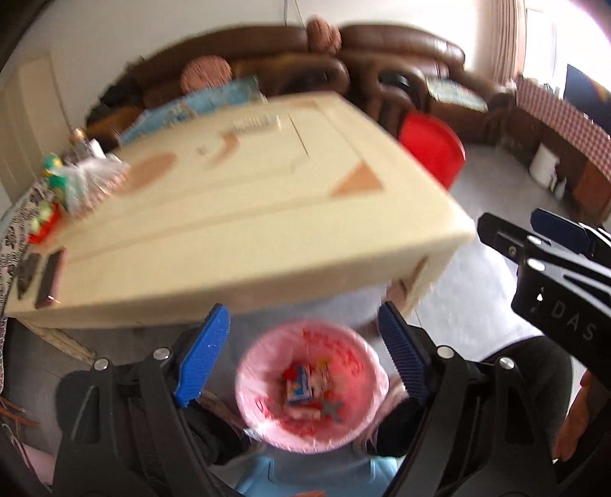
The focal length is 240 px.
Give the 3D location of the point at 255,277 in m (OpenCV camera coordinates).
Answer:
(-0.060, 0.038, 0.276)

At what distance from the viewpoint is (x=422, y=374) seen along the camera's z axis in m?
0.068

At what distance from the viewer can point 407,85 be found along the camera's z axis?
43.56 inches

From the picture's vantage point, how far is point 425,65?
138.0 centimetres

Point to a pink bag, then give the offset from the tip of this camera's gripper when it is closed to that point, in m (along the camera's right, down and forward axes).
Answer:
(263, 359), offset (-0.086, 0.197, 0.307)

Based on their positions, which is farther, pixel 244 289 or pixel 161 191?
pixel 161 191

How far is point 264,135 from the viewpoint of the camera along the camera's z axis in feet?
1.767

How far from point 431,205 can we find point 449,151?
279mm

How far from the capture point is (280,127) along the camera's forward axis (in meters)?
0.564

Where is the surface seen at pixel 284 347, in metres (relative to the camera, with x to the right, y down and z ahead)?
(-0.045, 0.217, 0.469)

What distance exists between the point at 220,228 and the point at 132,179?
400mm

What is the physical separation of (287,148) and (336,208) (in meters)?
0.224

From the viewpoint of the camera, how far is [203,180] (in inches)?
16.82

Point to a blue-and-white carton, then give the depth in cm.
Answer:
[299, 386], 50.9 cm

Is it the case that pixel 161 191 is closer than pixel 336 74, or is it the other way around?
pixel 161 191

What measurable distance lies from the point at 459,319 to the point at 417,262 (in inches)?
19.83

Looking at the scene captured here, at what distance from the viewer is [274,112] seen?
2.192 ft

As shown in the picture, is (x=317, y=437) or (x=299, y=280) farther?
(x=317, y=437)

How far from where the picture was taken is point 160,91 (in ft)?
4.112
